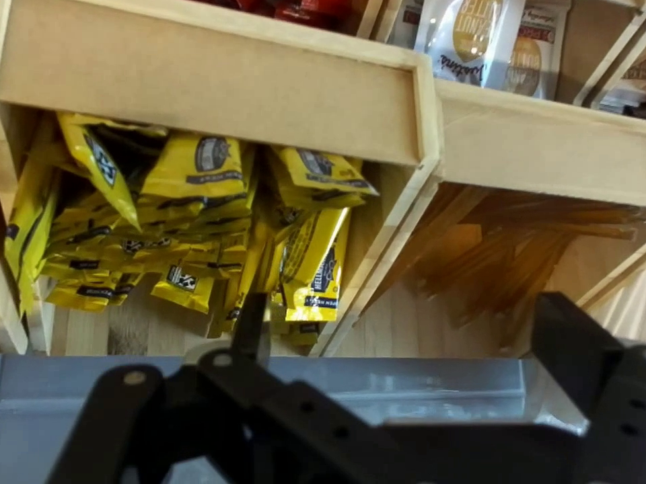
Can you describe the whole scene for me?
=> A black gripper is in front of a wooden organizer with several compartments. One compartment is full of yellow packets, another holds thin brown sticks, and white and brown packets are visible in the upper right. A grey surface or bin runs along the bottom of the view.
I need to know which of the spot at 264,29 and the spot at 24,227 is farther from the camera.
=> The spot at 264,29.
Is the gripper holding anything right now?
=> No, the gripper's black fingers are open and nothing appears to be held between them.
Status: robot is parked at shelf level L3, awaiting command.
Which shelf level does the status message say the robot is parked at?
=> Level L3.
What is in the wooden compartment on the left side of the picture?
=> It holds a pile of yellow packets with black printing.
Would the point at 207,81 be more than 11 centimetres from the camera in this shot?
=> Yep.
